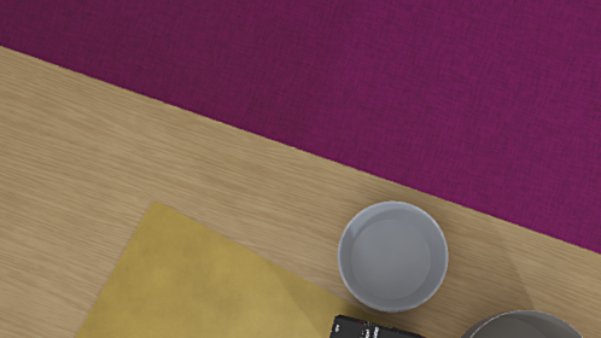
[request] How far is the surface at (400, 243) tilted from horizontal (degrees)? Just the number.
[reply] 0
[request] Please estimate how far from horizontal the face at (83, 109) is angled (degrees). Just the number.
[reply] 0
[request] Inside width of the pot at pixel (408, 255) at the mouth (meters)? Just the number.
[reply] 0.14
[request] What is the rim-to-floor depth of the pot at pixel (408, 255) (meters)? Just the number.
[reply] 0.06
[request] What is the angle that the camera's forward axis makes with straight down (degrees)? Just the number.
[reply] 12
